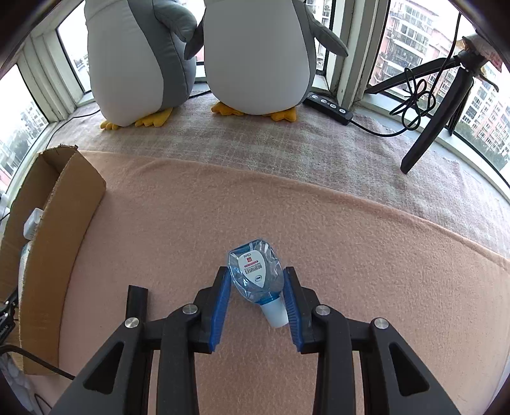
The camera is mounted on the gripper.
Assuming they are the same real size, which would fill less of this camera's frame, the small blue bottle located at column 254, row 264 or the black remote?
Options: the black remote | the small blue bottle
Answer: the black remote
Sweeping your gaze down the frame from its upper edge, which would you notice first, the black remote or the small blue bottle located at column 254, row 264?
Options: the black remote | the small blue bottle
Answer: the black remote
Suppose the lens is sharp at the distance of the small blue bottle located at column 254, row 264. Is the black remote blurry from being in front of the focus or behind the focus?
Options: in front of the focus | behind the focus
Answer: behind the focus
